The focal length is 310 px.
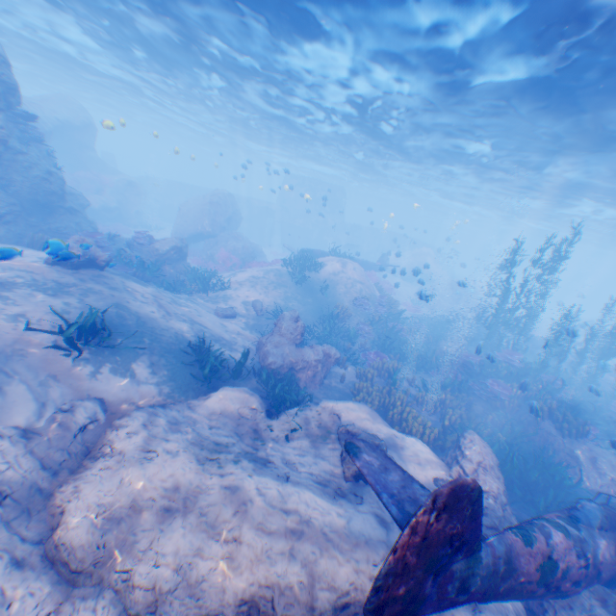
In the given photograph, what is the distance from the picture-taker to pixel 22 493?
17.2ft

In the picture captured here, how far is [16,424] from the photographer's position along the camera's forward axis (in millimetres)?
5715

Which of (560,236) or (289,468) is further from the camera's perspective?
(560,236)

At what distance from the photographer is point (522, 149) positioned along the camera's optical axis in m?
18.2

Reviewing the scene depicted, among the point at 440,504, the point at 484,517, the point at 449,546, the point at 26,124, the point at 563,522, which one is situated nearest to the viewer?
the point at 440,504

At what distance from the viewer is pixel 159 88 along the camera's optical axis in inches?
1041

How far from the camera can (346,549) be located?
5371 mm

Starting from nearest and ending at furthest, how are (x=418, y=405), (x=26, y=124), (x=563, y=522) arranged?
1. (x=563, y=522)
2. (x=418, y=405)
3. (x=26, y=124)

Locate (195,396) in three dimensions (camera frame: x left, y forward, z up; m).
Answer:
(3.13, 8.59, -2.46)

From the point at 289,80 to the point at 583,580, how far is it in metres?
22.3

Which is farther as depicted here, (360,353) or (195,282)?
(195,282)

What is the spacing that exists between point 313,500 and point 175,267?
15947 mm

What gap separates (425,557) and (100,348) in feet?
27.2

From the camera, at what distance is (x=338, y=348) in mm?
15562

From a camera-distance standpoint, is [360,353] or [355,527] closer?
[355,527]

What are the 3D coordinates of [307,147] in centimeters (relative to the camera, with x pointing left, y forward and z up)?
(5, 3391, 1764)

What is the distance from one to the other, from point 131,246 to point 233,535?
15399 mm

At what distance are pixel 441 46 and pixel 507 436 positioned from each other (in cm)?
1403

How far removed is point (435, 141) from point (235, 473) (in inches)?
902

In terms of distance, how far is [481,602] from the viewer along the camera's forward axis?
5020mm

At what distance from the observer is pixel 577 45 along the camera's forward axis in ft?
30.3

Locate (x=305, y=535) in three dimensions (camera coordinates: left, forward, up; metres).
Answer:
(0.04, 5.41, -4.00)

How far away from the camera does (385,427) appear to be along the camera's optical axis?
900 cm
